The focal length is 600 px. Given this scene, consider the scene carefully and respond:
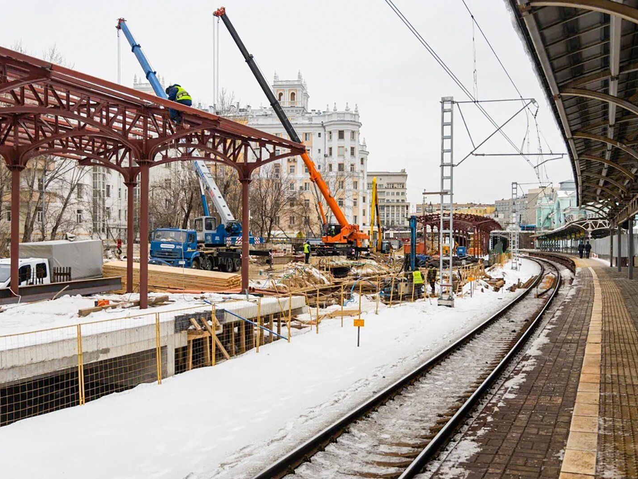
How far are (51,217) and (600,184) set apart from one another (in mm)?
41470

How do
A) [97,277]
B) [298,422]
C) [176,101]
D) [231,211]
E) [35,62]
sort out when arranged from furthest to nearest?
[231,211] → [97,277] → [176,101] → [35,62] → [298,422]

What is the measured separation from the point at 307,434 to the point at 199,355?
6.20 metres

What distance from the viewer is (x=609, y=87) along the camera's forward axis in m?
11.4

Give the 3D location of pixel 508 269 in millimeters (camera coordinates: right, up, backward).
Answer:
(16370, -2580, -51838)

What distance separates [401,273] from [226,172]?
33363 millimetres

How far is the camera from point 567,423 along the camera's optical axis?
27.6 feet

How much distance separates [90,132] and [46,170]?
23097 mm

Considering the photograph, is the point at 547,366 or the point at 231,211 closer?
the point at 547,366

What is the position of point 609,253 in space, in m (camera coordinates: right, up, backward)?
(26.44, -1.29, -54.60)

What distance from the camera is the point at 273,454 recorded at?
7.84m

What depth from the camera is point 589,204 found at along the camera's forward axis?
41.5m

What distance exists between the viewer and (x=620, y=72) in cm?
966

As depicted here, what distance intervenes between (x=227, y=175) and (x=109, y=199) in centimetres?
2804

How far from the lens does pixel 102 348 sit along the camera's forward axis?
11034 millimetres

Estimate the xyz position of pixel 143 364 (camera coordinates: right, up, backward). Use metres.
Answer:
(-3.69, -2.63, -12.57)

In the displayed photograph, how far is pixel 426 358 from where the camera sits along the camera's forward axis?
550 inches

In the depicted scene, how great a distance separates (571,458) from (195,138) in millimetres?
15495

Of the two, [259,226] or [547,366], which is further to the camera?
[259,226]

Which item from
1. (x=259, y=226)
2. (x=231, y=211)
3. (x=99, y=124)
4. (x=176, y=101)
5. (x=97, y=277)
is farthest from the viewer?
(x=259, y=226)

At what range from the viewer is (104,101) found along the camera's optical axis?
48.0 ft

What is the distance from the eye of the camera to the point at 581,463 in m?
6.67

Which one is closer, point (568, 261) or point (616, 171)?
point (616, 171)
